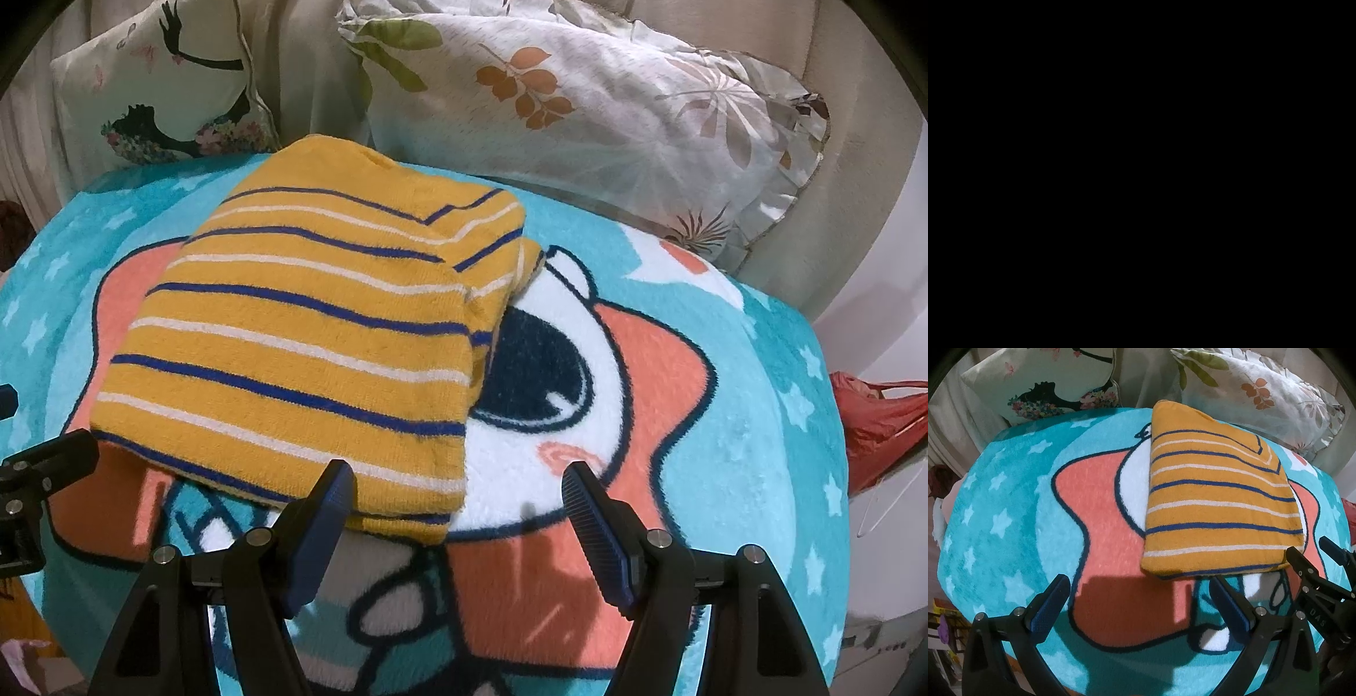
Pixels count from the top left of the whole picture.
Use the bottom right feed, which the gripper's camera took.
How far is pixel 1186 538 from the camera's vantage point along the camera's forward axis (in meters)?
0.140

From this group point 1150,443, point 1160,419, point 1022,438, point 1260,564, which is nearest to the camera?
point 1260,564

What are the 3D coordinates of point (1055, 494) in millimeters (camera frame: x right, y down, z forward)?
(-125, -49, 219)

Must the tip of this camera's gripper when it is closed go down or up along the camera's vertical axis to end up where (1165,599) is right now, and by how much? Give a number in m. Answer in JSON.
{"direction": "down", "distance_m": 0.043}

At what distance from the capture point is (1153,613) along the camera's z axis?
15.9 cm

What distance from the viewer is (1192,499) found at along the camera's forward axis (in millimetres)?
148

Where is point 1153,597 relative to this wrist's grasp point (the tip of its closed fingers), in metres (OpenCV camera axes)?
(0.014, 0.041, 0.035)

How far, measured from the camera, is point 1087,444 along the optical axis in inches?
10.19

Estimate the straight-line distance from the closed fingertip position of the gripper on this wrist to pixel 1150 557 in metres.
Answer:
0.020

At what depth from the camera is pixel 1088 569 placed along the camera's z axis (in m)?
0.178

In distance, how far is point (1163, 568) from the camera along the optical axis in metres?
0.139

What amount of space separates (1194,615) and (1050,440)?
0.389 meters

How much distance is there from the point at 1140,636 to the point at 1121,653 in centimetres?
3.0

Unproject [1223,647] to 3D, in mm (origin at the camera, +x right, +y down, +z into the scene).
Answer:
(99, 143, 137)

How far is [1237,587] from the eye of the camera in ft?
0.543

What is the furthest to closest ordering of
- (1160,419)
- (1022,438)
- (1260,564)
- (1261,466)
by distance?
(1022,438) → (1160,419) → (1261,466) → (1260,564)

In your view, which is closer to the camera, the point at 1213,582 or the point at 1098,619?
the point at 1213,582

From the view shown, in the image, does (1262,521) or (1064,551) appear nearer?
(1262,521)

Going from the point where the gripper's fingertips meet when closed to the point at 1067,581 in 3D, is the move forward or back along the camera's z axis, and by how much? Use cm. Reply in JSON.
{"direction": "back", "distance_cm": 2.9}

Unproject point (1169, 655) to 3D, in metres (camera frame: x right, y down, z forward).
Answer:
(0.032, 0.142, 0.138)

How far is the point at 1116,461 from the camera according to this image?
23.8 centimetres

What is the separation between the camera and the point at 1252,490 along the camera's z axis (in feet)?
0.500

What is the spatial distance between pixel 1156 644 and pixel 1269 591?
16.3 centimetres

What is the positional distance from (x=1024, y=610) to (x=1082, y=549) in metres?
0.128

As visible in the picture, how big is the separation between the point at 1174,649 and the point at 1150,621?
0.147 feet

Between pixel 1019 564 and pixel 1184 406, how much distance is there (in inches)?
15.11

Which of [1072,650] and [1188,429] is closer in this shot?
[1072,650]
